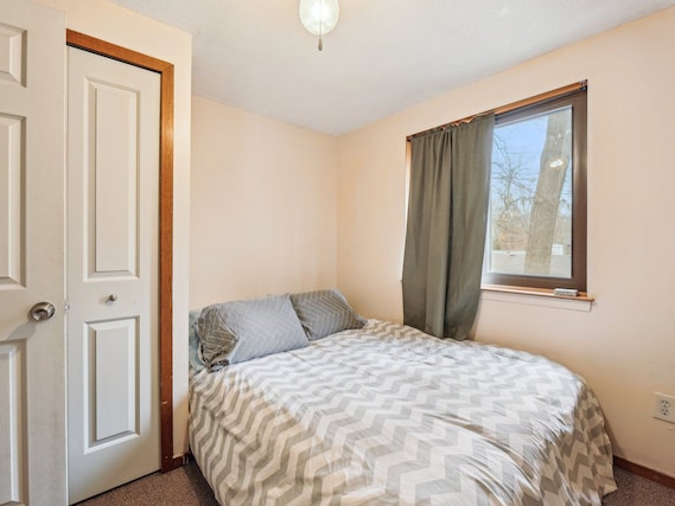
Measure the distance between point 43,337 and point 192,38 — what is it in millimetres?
1585

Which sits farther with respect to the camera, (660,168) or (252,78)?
(252,78)

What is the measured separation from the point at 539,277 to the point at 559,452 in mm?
1087

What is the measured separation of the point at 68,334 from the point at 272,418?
3.12 ft

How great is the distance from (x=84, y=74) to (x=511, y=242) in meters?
2.49

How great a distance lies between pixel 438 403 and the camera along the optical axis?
1.33 metres

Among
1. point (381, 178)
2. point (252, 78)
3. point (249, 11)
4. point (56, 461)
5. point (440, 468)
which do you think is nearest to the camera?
point (440, 468)

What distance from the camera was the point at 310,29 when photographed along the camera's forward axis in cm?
146

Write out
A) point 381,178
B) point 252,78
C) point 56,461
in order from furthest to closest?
point 381,178 → point 252,78 → point 56,461

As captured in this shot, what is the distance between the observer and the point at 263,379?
5.11ft

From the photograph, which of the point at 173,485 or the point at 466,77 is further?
the point at 466,77

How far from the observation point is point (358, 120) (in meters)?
2.82

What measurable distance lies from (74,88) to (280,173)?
1589 mm

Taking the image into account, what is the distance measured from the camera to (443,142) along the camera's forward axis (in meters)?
2.35

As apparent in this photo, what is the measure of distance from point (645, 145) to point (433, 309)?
143cm

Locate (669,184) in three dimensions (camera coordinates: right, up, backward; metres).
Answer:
(1.55, 0.32, -1.55)

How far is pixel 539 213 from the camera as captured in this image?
2.05 metres

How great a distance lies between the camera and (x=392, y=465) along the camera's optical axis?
95cm

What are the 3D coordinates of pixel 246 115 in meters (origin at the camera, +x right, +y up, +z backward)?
(-0.74, 1.11, -2.60)

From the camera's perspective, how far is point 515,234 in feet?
7.09

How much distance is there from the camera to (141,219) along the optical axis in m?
1.55

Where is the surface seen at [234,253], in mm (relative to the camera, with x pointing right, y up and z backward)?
(-824, 0, -2573)

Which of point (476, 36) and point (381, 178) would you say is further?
point (381, 178)
